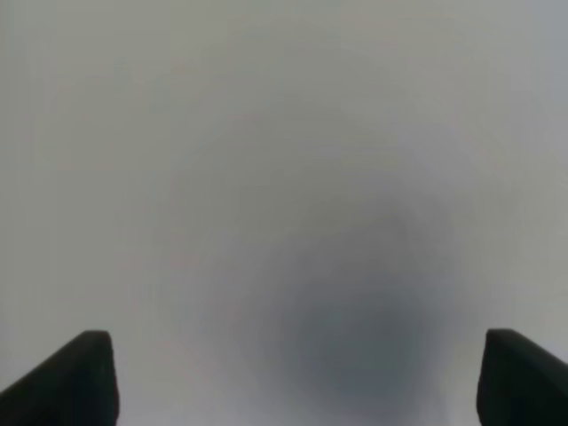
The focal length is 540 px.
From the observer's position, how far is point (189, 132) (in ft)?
1.033

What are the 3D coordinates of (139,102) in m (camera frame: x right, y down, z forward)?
(-0.089, -0.068, 0.321)

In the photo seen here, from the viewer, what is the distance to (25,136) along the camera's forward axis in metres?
0.336

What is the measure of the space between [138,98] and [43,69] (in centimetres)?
6.7

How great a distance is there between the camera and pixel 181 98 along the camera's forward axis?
12.48 inches

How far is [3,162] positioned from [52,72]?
2.53 inches

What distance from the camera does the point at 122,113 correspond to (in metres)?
0.323

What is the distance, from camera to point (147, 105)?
1.050ft

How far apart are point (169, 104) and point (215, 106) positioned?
0.090 ft

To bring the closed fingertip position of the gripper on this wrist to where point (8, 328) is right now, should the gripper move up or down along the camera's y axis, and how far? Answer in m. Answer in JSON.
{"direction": "down", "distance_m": 0.038}

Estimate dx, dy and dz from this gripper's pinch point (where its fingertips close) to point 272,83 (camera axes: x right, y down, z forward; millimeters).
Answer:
(-13, -107, 189)

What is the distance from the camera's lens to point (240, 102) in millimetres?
313

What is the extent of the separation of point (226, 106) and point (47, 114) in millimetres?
113

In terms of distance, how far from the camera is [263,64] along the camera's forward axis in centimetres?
31.4

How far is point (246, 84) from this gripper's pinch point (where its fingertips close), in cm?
22.0

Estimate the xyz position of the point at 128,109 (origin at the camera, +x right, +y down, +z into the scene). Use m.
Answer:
(-0.096, -0.064, 0.322)

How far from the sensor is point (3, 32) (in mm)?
344

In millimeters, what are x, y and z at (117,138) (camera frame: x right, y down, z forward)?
(-102, -46, 322)

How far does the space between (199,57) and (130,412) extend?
8.23 inches

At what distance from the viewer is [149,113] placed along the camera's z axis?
320 mm
